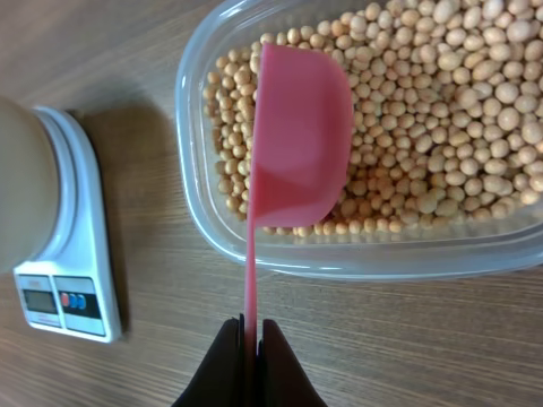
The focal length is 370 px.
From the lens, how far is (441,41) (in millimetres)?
147

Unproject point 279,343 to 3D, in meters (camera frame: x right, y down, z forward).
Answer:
(0.002, 0.030, 0.078)

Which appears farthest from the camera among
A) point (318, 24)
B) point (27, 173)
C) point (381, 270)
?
point (27, 173)

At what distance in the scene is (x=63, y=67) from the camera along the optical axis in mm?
343

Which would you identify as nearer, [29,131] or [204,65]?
[204,65]

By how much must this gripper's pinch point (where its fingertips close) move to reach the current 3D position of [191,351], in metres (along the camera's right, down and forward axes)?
(-0.056, 0.079, 0.184)

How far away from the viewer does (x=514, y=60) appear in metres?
0.136

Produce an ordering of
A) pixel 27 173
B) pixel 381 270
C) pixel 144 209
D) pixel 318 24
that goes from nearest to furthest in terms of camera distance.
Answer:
pixel 381 270 → pixel 318 24 → pixel 27 173 → pixel 144 209

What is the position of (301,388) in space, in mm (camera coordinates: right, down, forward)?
(5, 31, 61)

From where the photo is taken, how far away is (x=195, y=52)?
0.164m

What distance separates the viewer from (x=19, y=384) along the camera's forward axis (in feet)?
1.429

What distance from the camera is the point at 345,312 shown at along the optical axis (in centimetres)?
21.4

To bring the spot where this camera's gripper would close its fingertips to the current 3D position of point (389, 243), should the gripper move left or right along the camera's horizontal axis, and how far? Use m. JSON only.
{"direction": "right", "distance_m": 0.049}

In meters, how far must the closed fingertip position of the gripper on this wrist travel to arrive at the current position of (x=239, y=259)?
0.067

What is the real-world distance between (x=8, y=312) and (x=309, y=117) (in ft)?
1.632

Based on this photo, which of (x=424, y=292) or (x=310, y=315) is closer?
(x=424, y=292)

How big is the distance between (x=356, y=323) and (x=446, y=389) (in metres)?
0.052

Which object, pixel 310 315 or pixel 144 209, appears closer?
pixel 310 315

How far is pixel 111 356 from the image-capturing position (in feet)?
1.091

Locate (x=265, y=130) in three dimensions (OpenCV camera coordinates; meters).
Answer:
(-0.002, -0.023, 0.114)

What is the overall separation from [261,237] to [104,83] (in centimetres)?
23.9

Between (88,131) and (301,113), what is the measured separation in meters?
0.277

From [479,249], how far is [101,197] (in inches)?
11.37

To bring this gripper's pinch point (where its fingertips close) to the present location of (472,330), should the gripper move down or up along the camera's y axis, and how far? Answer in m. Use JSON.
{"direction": "down", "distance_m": 0.027}

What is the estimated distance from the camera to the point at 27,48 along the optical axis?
1.233ft

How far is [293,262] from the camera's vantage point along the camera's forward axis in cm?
14.6

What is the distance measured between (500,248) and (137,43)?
287mm
